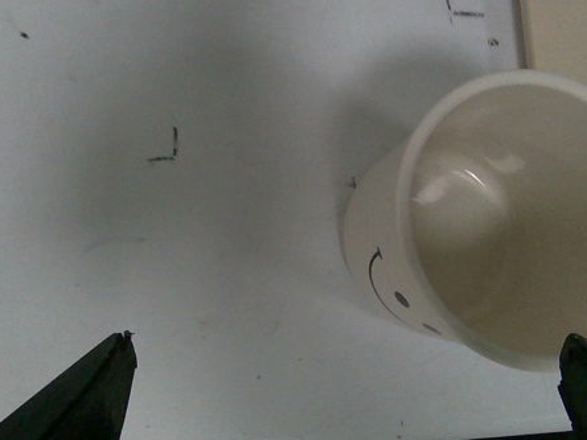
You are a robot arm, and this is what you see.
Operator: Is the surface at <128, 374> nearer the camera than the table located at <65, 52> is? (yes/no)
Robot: yes
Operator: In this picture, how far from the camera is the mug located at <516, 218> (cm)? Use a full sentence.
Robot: From where the picture was taken, the mug located at <516, 218> is about 24.2 centimeters away.
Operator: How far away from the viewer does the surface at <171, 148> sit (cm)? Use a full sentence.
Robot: In this image, the depth of the surface at <171, 148> is roughly 23.1 centimeters.
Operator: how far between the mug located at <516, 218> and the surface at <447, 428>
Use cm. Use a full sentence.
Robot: The 3D distance between the mug located at <516, 218> and the surface at <447, 428> comes to 10.0 centimeters.
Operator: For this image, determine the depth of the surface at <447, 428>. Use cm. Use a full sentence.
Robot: From where the picture was taken, the surface at <447, 428> is about 23.4 centimeters away.
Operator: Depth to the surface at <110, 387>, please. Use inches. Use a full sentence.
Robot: Relative to the camera, the surface at <110, 387> sits at a depth of 3.5 inches.
